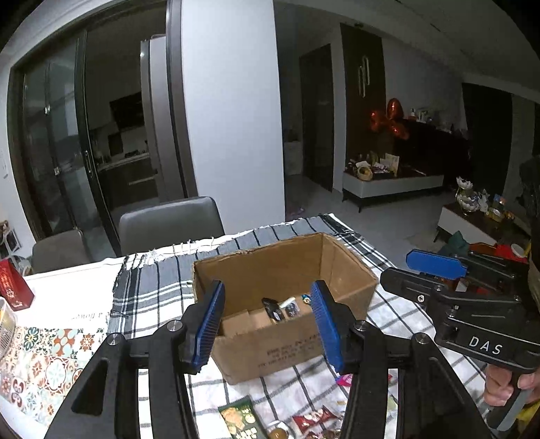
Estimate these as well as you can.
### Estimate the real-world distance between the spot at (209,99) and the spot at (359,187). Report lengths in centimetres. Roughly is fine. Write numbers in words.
one hundred eighty-one centimetres

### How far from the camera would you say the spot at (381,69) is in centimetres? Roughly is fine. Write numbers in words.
one hundred ninety-six centimetres

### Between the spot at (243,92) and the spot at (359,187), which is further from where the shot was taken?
the spot at (359,187)

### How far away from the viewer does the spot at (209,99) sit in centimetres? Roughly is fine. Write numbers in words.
one hundred eleven centimetres

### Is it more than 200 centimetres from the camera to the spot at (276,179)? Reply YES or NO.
NO

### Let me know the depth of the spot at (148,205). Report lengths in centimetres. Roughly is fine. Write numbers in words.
two hundred seventy-seven centimetres

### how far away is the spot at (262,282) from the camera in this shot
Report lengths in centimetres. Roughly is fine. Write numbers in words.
thirty-seven centimetres

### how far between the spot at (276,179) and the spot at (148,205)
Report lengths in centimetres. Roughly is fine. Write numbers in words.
two hundred twenty-three centimetres

